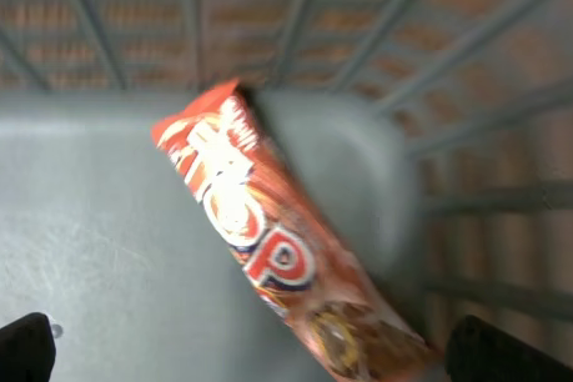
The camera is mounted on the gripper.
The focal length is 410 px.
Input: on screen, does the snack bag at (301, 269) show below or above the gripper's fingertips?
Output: above
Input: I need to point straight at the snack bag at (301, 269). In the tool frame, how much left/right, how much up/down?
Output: 2.6 cm right; 4.4 cm down
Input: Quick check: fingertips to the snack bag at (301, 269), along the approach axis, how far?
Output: 8.8 cm
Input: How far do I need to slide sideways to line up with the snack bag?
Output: 2.6 cm right
